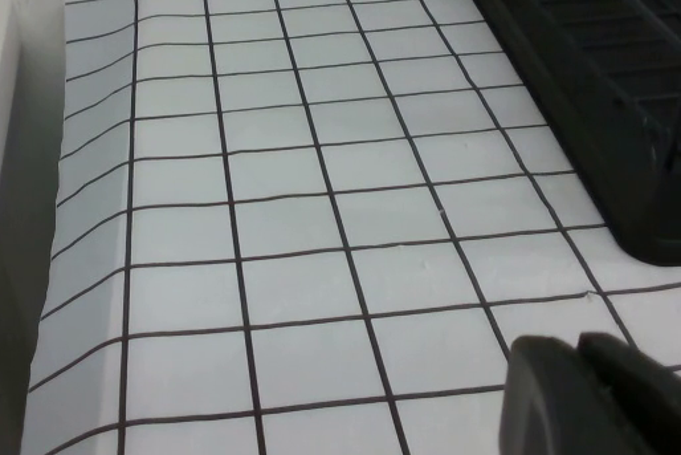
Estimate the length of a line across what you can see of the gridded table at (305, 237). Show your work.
Physical size ≈ 25.9 cm
Opposite edges: (56, 237), (610, 237)
Size in the image = 610 − 56 = 554 px
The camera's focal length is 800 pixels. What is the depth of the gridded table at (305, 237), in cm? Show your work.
Distance = focal length × physical size / size in the image = 800 × 25.9 / 554 = 37.4 cm
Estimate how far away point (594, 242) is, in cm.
37.3
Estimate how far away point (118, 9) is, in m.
0.564
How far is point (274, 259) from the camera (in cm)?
36.9
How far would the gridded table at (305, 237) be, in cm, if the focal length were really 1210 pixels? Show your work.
Distance = focal length × physical size / size in the image = 1210 × 25.9 / 554 = 56.6 cm
